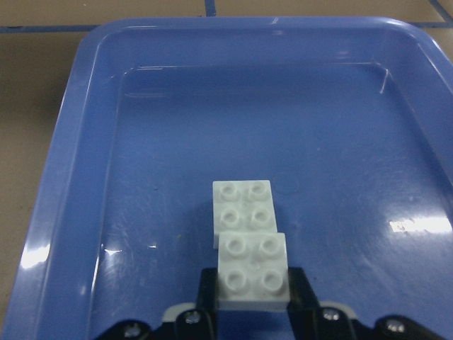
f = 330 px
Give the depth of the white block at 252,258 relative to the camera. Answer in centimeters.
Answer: The depth is 15.1 cm.
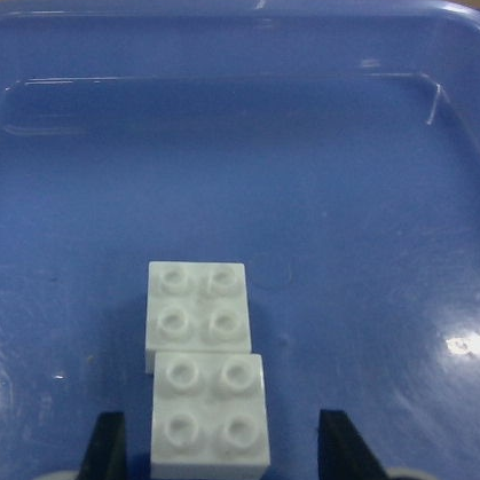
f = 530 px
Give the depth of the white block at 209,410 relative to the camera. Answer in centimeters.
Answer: The depth is 14.8 cm.
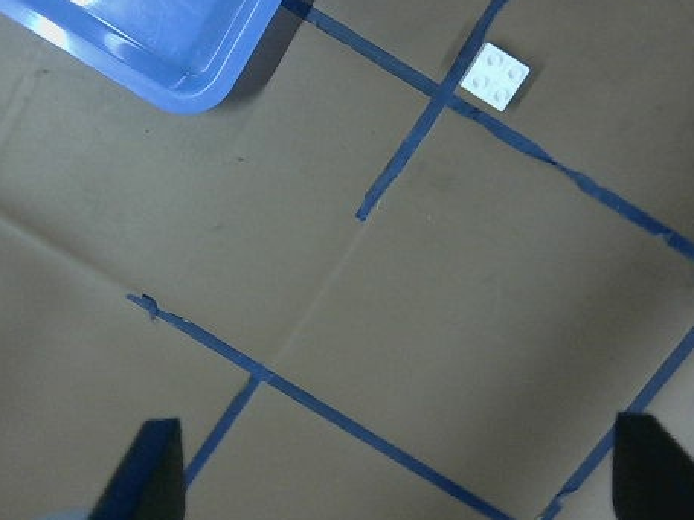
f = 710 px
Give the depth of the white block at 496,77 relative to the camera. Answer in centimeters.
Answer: The depth is 44.9 cm.
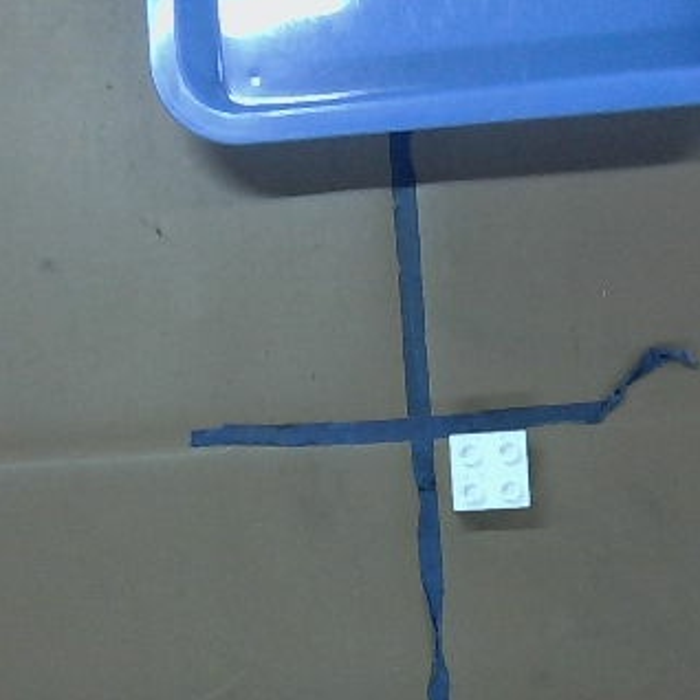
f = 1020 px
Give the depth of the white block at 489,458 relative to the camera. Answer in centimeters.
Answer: The depth is 42.5 cm.
